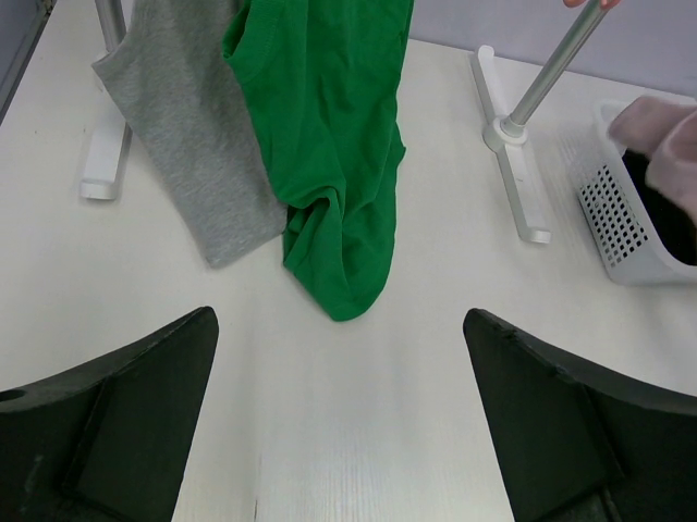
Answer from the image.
In this image, the depth of the surface at (527, 174) is roughly 57.7 centimeters.
Ranking the surface at (621, 203) and the surface at (475, 476) by depth, the farther comes out as the surface at (621, 203).
Measured point to point, the surface at (621, 203) and the surface at (527, 174) are 12.1 centimeters apart.
A straight line from the surface at (240, 457) to the surface at (317, 128) would be 32.8 centimeters long.
The distance separating the surface at (492, 372) and the surface at (127, 187) is roughly 43.8 centimeters.
